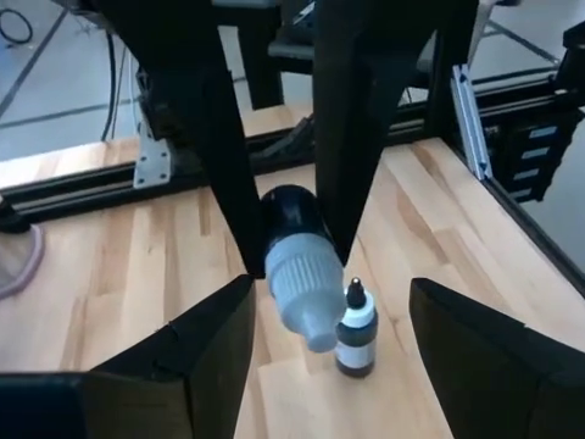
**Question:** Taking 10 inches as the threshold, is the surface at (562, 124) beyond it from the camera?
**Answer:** yep

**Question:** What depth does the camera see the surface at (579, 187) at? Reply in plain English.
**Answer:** The camera is separated from the surface at (579, 187) by 1598 millimeters.

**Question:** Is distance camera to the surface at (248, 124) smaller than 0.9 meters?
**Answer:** yep

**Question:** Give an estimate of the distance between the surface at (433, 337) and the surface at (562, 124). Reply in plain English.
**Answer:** A straight line from the surface at (433, 337) to the surface at (562, 124) would be 657 millimeters long.

